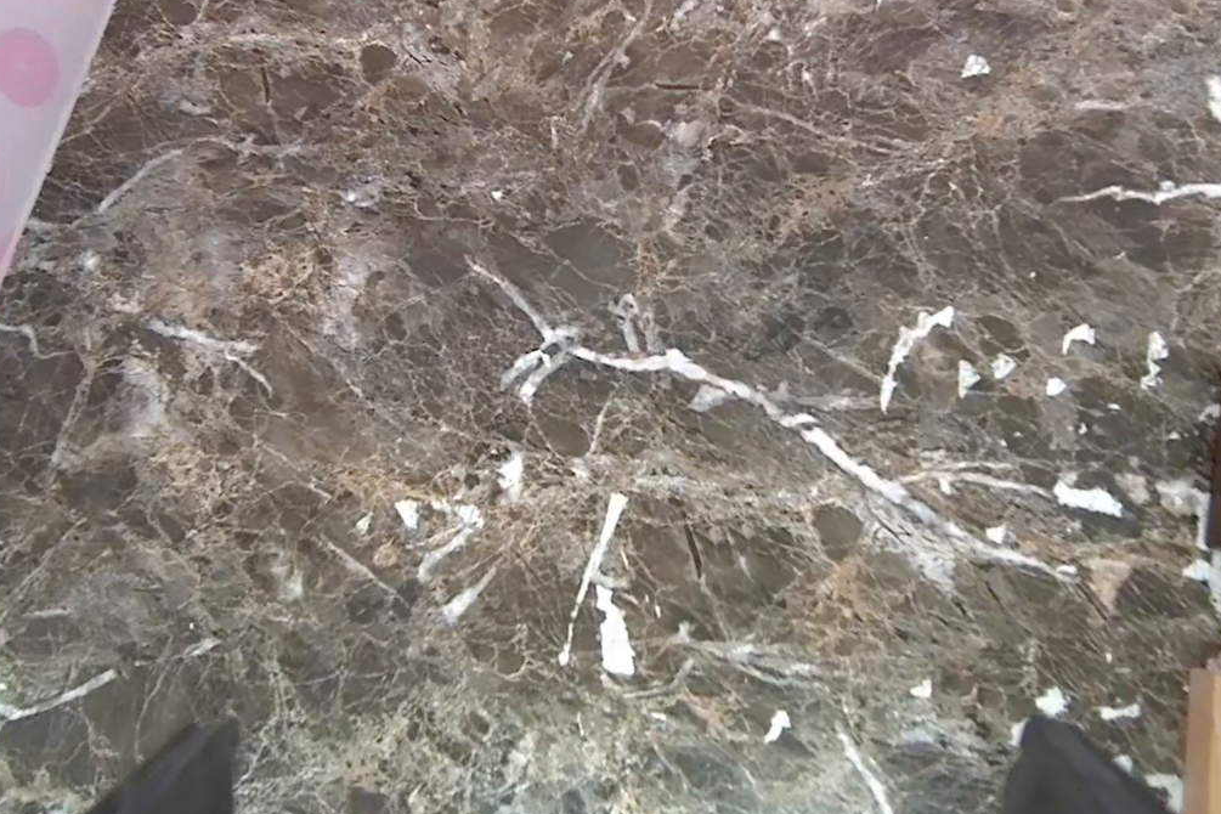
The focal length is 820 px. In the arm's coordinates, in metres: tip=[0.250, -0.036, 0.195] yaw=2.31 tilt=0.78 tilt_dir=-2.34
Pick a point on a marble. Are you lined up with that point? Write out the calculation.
Marble: pixel (796, 4)
Going straight down, the gripper lands at: (655, 643)
Error right in the picture ≈ 0.060 m
Error up in the picture ≈ 0.224 m
Picture right, in the arm's axes = (cos(yaw), sin(yaw)) = (cos(2.31), sin(2.31)) = (-0.674, 0.739)
Picture up, in the arm's axes = (-sin(yaw), cos(yaw)) = (-0.739, -0.674)
Move = error right * picture right + error up * picture up = 0.060 * (-0.674, 0.739) + 0.224 * (-0.739, -0.674) = (-0.206, -0.107) m
Goal = tip + move = (0.250, -0.036) + (-0.206, -0.107) = (0.044, -0.143) m
Length of the move = sqrt((-0.206)^2 + (-0.107)^2) = 0.232 m
Lined up (within 0.02 m)? 0.232 >= 0.02, so no
